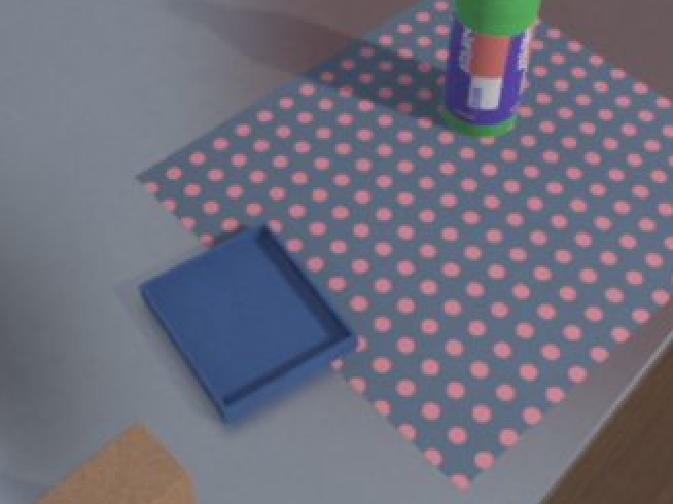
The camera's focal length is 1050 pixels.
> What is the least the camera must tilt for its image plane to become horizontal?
37°.
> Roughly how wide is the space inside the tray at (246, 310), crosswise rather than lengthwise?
10.6 centimeters.
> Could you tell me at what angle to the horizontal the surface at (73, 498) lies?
0°.
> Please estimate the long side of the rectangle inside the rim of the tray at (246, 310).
12.2 centimeters.
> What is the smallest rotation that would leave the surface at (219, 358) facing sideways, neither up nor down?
90°.
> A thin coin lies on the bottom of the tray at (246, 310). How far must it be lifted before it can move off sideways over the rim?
1.2 centimeters.
